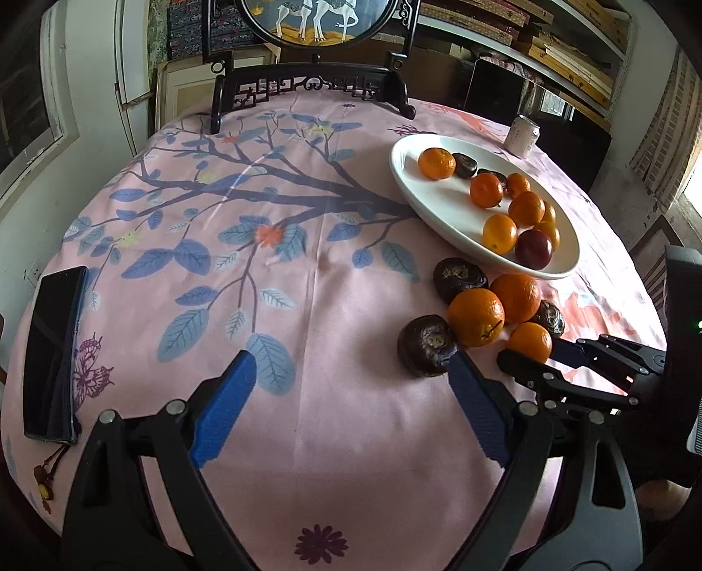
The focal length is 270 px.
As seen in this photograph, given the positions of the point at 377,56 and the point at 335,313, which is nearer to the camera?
the point at 335,313

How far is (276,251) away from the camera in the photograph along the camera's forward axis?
0.206m

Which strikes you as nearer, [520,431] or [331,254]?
[520,431]

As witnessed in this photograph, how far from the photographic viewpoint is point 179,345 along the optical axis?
5.77 inches

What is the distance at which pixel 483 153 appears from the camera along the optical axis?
0.340 meters

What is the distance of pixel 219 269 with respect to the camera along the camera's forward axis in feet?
0.617

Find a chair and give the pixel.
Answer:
(654, 259)

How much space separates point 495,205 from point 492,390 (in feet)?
0.832

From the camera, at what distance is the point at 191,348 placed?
147mm

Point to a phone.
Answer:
[51, 352]

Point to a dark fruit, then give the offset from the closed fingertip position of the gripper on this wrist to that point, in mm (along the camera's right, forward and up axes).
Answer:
(427, 346), offset (46, 24, -6)

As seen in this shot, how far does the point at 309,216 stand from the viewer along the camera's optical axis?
9.27 inches

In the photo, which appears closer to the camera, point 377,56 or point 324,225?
point 324,225

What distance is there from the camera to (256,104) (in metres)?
0.415

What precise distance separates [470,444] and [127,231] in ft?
1.123

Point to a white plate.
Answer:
(421, 193)

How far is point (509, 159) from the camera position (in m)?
0.422

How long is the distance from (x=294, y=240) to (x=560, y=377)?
0.219 metres

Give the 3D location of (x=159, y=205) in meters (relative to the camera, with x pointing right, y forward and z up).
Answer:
(-0.206, 0.228, 0.078)

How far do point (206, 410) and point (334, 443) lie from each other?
85mm

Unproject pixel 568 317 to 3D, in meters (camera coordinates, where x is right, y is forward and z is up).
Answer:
(0.222, 0.208, -0.039)
